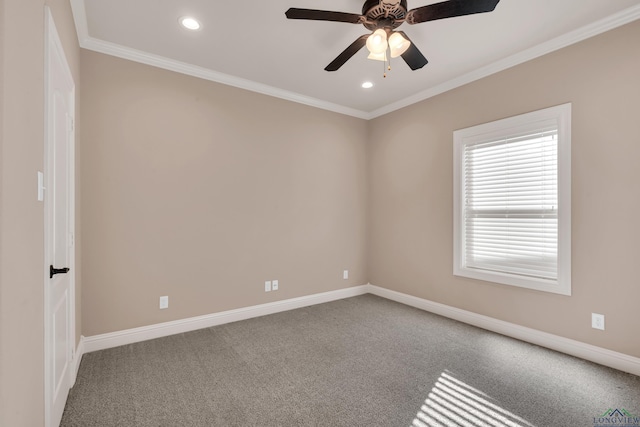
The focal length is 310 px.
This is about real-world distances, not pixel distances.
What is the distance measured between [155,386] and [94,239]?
1.48 metres

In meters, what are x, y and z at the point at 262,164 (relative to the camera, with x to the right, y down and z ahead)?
(-0.73, -0.62, 3.88)

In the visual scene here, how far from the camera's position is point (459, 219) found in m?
3.67

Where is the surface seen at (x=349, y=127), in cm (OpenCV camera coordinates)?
(46, -134, 477)

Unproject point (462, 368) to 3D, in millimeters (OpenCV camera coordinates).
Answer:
(1194, 1299, 2566)

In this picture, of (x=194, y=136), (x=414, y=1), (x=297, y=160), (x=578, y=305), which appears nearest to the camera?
(x=414, y=1)

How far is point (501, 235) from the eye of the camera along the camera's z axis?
3.32m

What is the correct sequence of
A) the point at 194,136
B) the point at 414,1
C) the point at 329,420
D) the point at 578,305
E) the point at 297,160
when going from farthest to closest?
the point at 297,160
the point at 194,136
the point at 578,305
the point at 414,1
the point at 329,420

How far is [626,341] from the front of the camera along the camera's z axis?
2484 millimetres

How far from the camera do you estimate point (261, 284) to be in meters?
3.87

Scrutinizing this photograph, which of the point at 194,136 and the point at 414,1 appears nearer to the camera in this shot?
the point at 414,1

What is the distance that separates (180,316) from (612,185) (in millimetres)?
4232

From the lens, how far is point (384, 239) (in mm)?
4680

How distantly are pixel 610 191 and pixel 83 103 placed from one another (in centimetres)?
468

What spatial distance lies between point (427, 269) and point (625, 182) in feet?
7.00

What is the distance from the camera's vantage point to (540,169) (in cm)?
300

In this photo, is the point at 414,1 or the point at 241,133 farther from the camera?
the point at 241,133

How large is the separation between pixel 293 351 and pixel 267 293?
1.16m

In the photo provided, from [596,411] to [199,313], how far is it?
347cm

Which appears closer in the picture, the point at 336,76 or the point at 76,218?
the point at 76,218

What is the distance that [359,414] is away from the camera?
1.98 metres

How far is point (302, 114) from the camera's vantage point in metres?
4.26

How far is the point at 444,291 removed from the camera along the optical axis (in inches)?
151
